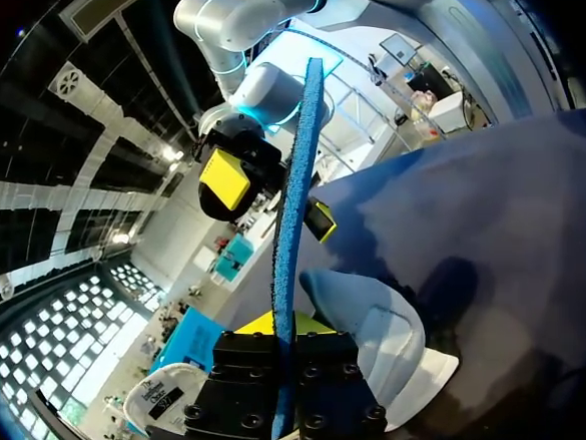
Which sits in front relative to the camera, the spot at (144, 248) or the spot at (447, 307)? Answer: That would be the spot at (447, 307).
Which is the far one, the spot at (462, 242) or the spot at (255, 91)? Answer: That's the spot at (255, 91).
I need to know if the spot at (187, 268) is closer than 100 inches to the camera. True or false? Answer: False
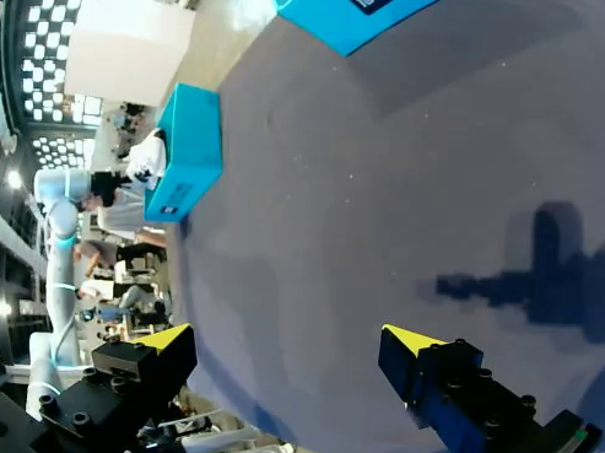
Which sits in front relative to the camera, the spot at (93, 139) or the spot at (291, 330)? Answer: That would be the spot at (291, 330).
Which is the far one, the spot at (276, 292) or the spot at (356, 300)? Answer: That's the spot at (276, 292).
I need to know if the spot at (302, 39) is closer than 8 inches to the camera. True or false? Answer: False
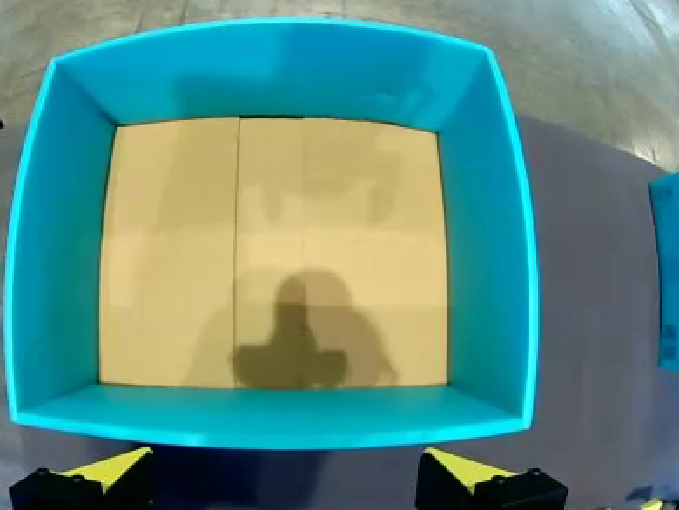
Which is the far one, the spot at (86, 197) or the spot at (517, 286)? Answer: That's the spot at (86, 197).
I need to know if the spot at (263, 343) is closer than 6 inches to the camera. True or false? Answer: False
